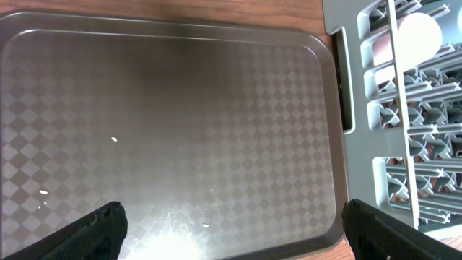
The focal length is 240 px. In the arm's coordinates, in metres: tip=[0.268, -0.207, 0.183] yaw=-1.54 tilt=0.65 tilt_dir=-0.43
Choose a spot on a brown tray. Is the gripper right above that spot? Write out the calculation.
Brown tray: pixel (211, 97)
Where the gripper would land: (179, 176)
Error right in the image ~ 0.035 m
Error up in the image ~ 0.097 m
Image right, in the arm's axes = (cos(yaw), sin(yaw)) = (cos(-1.54), sin(-1.54)) = (0.031, -1.000)
Image up, in the arm's axes = (-sin(yaw), cos(yaw)) = (1.000, 0.031)
Move = error right * image right + error up * image up = 0.035 * (0.031, -1.000) + 0.097 * (1.000, 0.031) = (0.098, -0.032) m
Goal = tip + move = (0.268, -0.207) + (0.098, -0.032) = (0.366, -0.239) m
Length of the move = sqrt(0.098**2 + (-0.032)**2) = 0.103 m
Lined up (within 0.02 m)? 0.103 >= 0.02, so no
